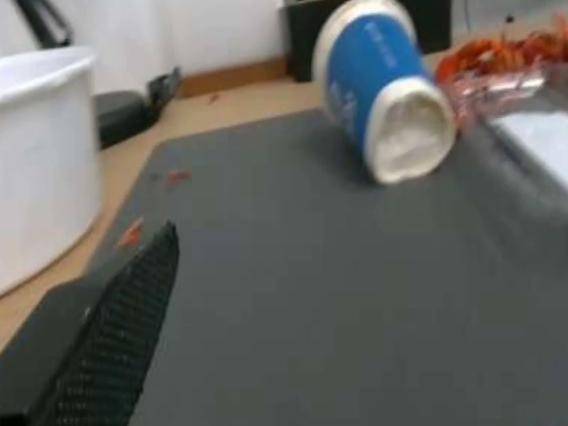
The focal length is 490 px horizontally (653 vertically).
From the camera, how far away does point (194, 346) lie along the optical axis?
0.748ft

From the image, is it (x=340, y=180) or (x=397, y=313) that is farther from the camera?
(x=340, y=180)

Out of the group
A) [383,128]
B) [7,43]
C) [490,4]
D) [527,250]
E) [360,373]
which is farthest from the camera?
[490,4]

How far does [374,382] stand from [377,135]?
0.15 m

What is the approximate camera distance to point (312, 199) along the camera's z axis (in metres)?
0.33

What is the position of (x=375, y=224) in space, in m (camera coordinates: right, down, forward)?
(0.054, 0.005, 0.281)

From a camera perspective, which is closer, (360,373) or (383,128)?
(360,373)

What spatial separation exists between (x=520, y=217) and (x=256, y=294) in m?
0.14

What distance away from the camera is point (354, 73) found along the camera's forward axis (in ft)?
1.09

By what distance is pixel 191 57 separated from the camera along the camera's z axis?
2.236 ft

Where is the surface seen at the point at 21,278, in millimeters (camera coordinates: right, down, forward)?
(-161, 30, 316)

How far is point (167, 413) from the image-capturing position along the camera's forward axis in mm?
197

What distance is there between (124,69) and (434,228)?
577mm

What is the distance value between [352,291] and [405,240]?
0.04 meters

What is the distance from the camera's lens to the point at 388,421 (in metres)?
0.17

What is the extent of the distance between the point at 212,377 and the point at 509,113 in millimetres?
254

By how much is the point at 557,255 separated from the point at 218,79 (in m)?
0.54

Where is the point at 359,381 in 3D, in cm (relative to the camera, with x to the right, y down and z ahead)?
(2.9, 4.9, 18.6)

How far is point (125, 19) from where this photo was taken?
69.9 cm

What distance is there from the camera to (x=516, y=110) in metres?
0.34

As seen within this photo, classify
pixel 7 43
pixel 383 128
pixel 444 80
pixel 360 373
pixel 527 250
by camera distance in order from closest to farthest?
pixel 360 373, pixel 527 250, pixel 383 128, pixel 444 80, pixel 7 43

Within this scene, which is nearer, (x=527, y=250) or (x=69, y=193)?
(x=527, y=250)

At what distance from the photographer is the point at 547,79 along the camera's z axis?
14.09 inches
